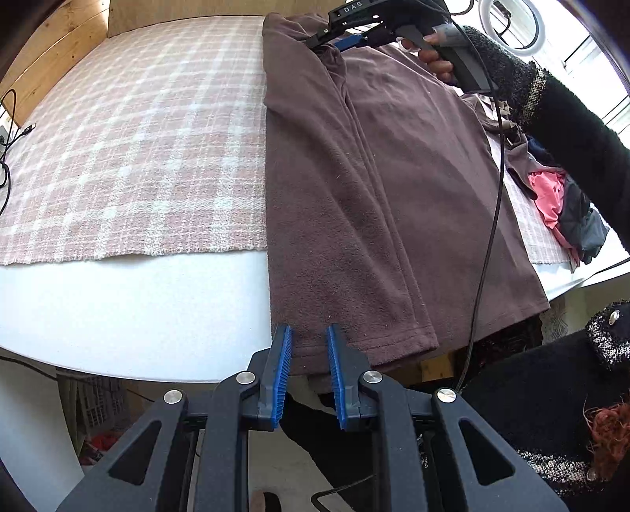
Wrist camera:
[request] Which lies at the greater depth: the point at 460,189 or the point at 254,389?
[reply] The point at 460,189
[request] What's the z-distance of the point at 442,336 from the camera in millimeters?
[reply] 172 mm
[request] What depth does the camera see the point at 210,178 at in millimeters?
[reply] 163 mm
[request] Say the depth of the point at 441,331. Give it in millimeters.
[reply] 173 mm
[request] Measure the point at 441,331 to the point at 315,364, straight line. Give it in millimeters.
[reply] 114 mm
